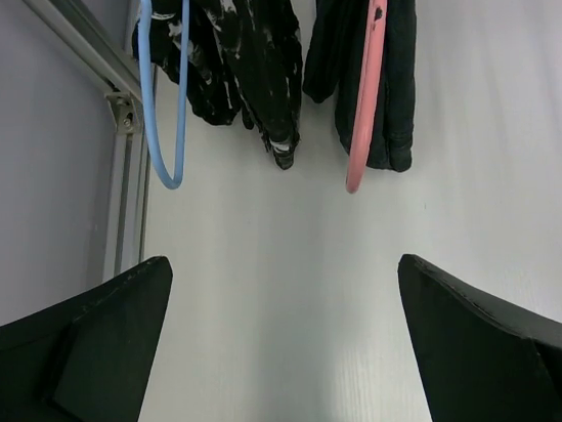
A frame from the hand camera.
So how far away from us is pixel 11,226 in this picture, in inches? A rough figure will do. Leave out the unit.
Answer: 15
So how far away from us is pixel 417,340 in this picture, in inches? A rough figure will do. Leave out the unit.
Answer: 5
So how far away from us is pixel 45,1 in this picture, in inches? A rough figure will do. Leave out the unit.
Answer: 14
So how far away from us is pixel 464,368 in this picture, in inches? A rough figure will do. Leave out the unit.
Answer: 4
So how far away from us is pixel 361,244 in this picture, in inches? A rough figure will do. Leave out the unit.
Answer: 19
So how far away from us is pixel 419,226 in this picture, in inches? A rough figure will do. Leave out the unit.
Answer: 19
